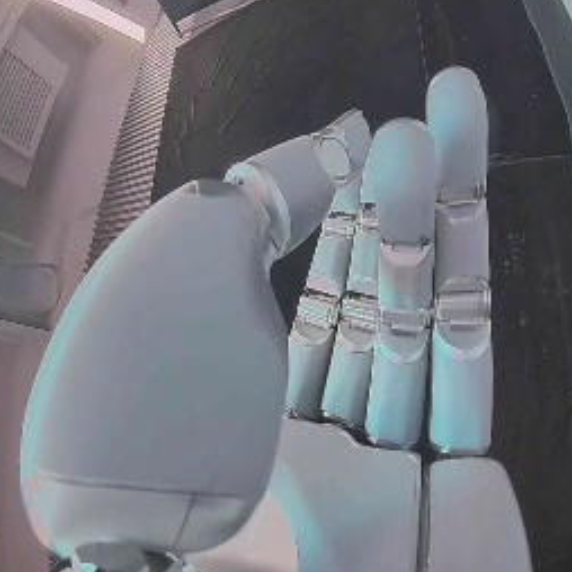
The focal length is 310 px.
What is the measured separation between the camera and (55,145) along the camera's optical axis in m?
1.469

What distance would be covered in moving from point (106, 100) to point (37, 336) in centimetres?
117.8

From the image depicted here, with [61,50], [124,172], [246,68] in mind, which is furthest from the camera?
[61,50]

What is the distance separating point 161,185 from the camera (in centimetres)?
108.1

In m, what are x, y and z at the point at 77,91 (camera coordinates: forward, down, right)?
(1.611, -1.050, -1.430)

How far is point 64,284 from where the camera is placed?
4.203ft

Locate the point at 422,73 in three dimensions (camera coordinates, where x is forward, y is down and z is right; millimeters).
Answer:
(711, -453, 384)

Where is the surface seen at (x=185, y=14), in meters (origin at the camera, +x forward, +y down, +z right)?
(1.202, -1.062, -0.481)

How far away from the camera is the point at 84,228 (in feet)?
4.289

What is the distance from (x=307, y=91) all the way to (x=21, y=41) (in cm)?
188.3

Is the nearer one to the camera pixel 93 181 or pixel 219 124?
pixel 219 124

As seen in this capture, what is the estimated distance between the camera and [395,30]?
30.13 inches

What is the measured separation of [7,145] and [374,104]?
1.918 meters

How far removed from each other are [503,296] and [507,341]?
82 mm

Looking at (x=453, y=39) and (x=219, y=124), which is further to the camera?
(x=219, y=124)

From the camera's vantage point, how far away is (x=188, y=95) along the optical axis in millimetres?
1135

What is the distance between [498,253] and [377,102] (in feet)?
1.460

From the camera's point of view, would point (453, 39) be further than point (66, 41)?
No

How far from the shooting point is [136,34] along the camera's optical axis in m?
1.493

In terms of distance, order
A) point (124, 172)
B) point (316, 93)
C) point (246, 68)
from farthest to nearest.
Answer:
1. point (124, 172)
2. point (246, 68)
3. point (316, 93)

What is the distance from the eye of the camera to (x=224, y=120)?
3.273 feet

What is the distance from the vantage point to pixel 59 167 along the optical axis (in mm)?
1485

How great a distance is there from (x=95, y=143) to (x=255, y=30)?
1083mm
